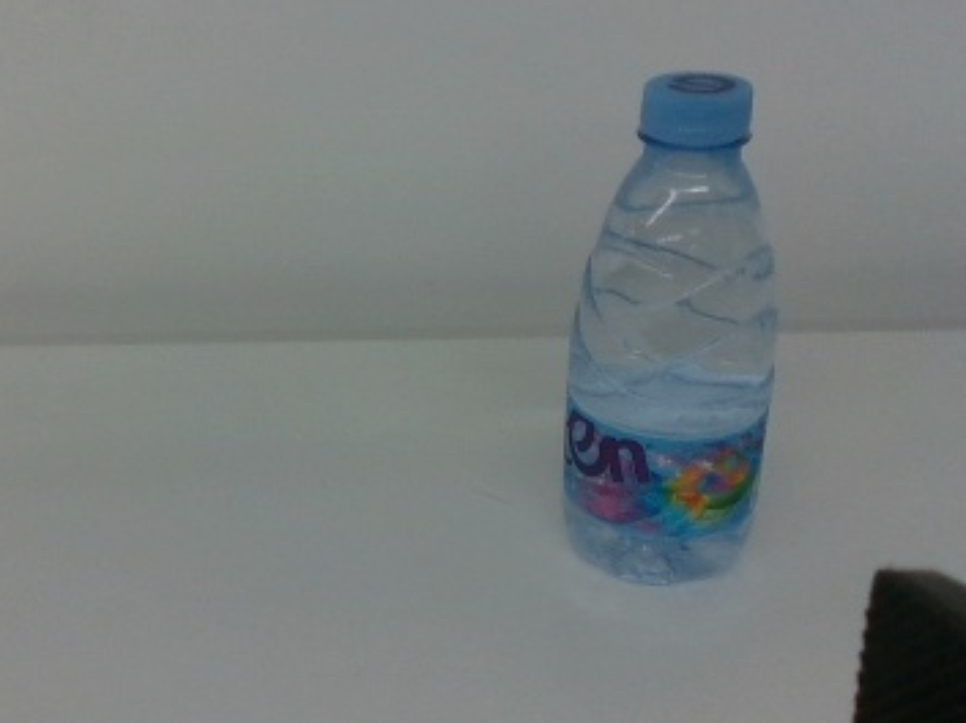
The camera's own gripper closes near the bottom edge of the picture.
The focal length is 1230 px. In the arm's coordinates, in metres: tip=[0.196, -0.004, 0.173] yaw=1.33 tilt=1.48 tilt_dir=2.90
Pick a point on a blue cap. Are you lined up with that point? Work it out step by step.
Blue cap: pixel (699, 102)
Going straight down, the gripper lands: below the image
Error right in the image ≈ 0.091 m
Error up in the image ≈ 0.265 m
Image right, in the arm's axes = (cos(yaw), sin(yaw)) = (cos(1.33), sin(1.33)) = (0.238, 0.971)
Image up, in the arm's axes = (-sin(yaw), cos(yaw)) = (-0.971, 0.238)
Move = error right * image right + error up * image up = 0.091 * (0.238, 0.971) + 0.265 * (-0.971, 0.238) = (-0.236, 0.151) m
Goal = tip + move = (0.196, -0.004) + (-0.236, 0.151) = (-0.040, 0.147) m
Length of the move = sqrt((-0.236)^2 + 0.151^2) = 0.280 m
Lined up (within 0.02 m)? 0.280 >= 0.02, so no
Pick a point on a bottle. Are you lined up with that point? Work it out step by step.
Bottle: pixel (674, 316)
Going straight down, the gripper lands: below the image
Error right in the image ≈ 0.087 m
Error up in the image ≈ 0.252 m
Image right, in the arm's axes = (cos(yaw), sin(yaw)) = (cos(1.33), sin(1.33)) = (0.238, 0.971)
Image up, in the arm's axes = (-sin(yaw), cos(yaw)) = (-0.971, 0.238)
Move = error right * image right + error up * image up = 0.087 * (0.238, 0.971) + 0.252 * (-0.971, 0.238) = (-0.224, 0.144) m
Goal = tip + move = (0.196, -0.004) + (-0.224, 0.144) = (-0.028, 0.140) m
Length of the move = sqrt((-0.224)^2 + 0.144^2) = 0.266 m
Lined up (within 0.02 m)? 0.266 >= 0.02, so no
